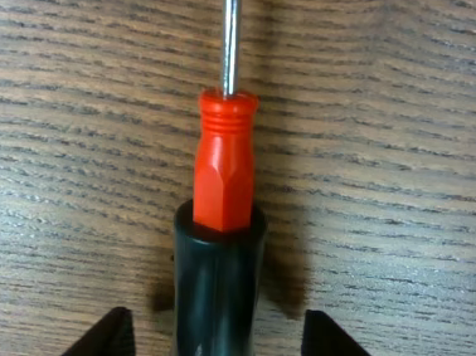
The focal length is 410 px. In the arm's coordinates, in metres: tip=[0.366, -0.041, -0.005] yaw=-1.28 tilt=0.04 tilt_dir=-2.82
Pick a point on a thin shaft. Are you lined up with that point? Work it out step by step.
Thin shaft: at (232, 8)
Where the gripper would land: (218, 328)
Error right in the picture ≈ 0.002 m
Error up in the picture ≈ 0.069 m
Picture right, in the arm's axes = (cos(yaw), sin(yaw)) = (cos(-1.28), sin(-1.28)) = (0.287, -0.958)
Picture up, in the arm's axes = (-sin(yaw), cos(yaw)) = (0.958, 0.287)
Move = error right × picture right + error up × picture up = 0.002 × (0.287, -0.958) + 0.069 × (0.958, 0.287) = (0.067, 0.018) m
Goal = tip + move = (0.366, -0.041) + (0.067, 0.018) = (0.433, -0.023) m
Length of the move = √(0.067² + 0.018²) = 0.069 m
Lined up (within 0.02 m)? 0.069 ≥ 0.02, so no
